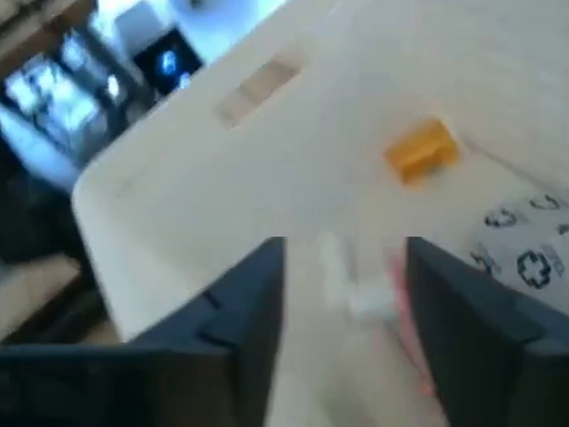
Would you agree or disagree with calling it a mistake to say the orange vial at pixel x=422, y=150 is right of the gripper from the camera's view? Disagree.
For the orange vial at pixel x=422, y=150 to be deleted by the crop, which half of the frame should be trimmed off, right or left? Right.
